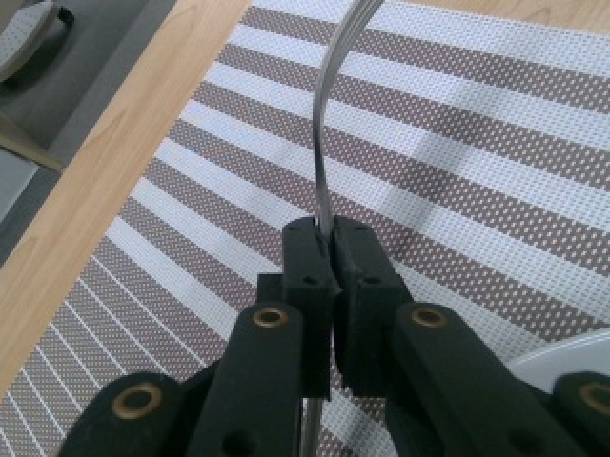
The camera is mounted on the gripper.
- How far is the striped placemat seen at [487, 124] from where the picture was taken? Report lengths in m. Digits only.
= 0.139
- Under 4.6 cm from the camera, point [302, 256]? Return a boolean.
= false
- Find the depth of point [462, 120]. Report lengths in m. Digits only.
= 0.143
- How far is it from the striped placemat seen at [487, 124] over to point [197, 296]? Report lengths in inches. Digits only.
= 4.8
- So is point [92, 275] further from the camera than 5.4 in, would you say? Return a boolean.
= true
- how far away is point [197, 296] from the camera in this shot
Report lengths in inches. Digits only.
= 6.4
